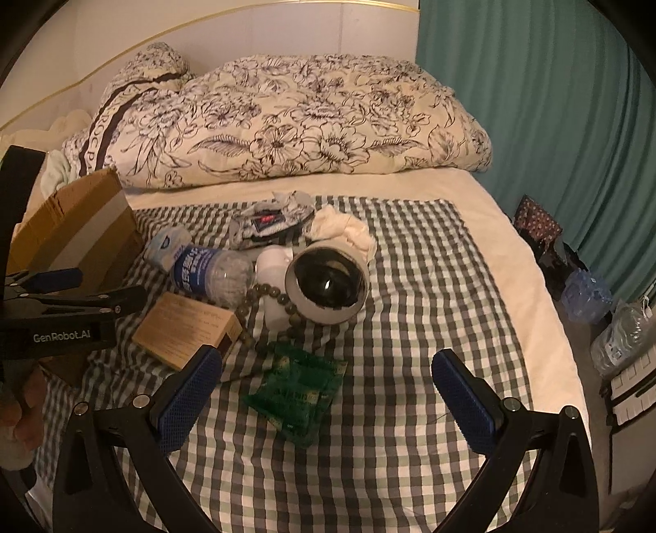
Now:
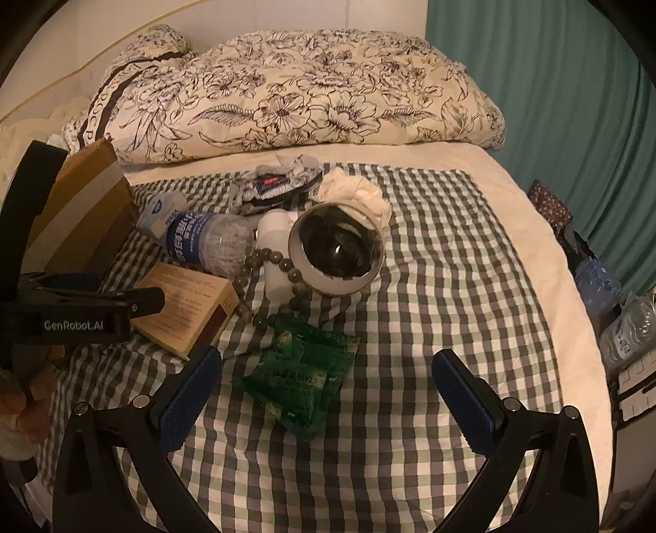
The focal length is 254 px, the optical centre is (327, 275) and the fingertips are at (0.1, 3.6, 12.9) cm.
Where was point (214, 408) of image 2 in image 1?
[223, 422]
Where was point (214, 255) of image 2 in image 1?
[219, 287]
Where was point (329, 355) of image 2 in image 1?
[321, 377]
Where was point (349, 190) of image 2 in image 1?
[339, 227]
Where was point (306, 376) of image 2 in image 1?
[302, 394]
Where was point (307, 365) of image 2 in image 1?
[302, 385]
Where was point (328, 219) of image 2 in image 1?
[320, 257]
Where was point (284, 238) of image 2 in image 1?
[281, 274]
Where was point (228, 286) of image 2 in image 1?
[233, 317]
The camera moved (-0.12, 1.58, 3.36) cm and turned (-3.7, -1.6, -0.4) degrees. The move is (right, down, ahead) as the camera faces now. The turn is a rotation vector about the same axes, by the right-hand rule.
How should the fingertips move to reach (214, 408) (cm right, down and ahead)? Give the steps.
Same point in image 1: (223, 422)
Lens distortion: too large to triangulate
Depth by eye: about 16.1 cm
Right of the camera: about -8.7 cm
Down from the camera: about 10.2 cm
Offset = (right, down, depth) - fingertips = (-8.7, 10.2, 16.1) - (0.1, 3.6, 12.9) = (-8.8, 6.6, 3.2) cm
Between the fingers? no
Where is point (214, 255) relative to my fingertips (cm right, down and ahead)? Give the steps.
Same point in image 1: (219, 287)
Lens distortion: too large to triangulate
Depth by eye: about 22.1 cm
Right of the camera: about -10.6 cm
Down from the camera: about -1.9 cm
Offset = (right, down, depth) - fingertips = (-10.6, -1.9, 22.1) - (0.1, 3.6, 12.9) = (-10.7, -5.5, 9.2) cm
Between the fingers? no
